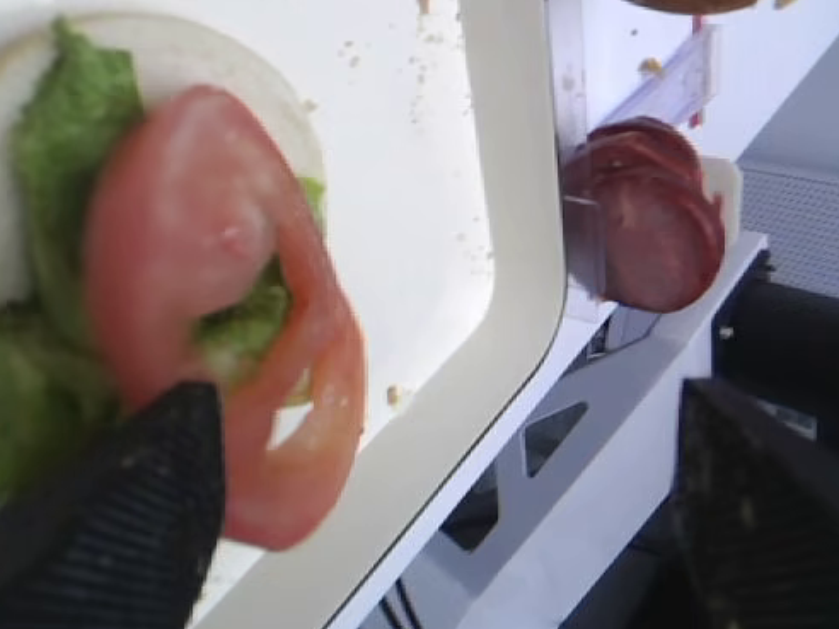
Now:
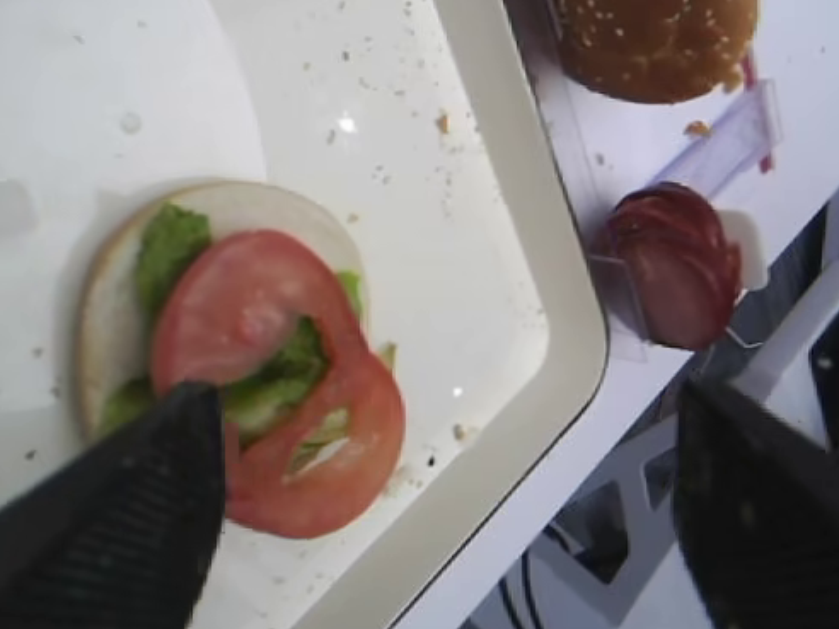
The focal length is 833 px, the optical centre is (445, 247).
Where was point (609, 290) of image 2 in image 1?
[574, 236]
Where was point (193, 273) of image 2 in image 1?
[121, 144]
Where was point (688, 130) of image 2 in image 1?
[642, 67]
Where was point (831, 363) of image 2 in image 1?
[731, 333]
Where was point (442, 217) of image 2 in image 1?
[408, 123]
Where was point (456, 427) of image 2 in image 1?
[390, 388]
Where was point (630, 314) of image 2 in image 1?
[587, 265]
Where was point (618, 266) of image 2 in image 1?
[590, 209]
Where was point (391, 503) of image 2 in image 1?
hidden
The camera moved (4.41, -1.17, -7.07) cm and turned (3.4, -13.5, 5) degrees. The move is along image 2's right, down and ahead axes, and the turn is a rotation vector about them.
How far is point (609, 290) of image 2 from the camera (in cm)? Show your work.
Same point in image 1: (574, 236)
Lens distortion: small
With the camera's turn undone = (574, 236) rotated by (-3.4, 13.5, -5) degrees = (787, 266)
Disparity in x = 787 - 609 = 178 px
Pixels from centre = 787 - 445 = 342 px
Depth = (focal length · move right - pixels from centre · move ahead) / disparity = (833 · 4.41 - 342 · (-7.07)) / 178 = (3673.53 - (-2417.94)) / 178 = 6091.47 / 178 = 34.2 cm
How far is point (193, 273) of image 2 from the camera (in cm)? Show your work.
Same point in image 1: (121, 144)
Lens distortion: small
With the camera's turn undone = (121, 144) rotated by (-3.4, 13.5, -5) degrees = (327, 217)
Disparity in x = 327 - 193 = 134 px
Pixels from centre = 327 - 445 = -118 px
Depth = (focal length · move right - pixels from centre · move ahead) / disparity = (833 · 4.41 - (-118) · (-7.07)) / 134 = (3673.53 - 834.26) / 134 = 2839.27 / 134 = 21.2 cm
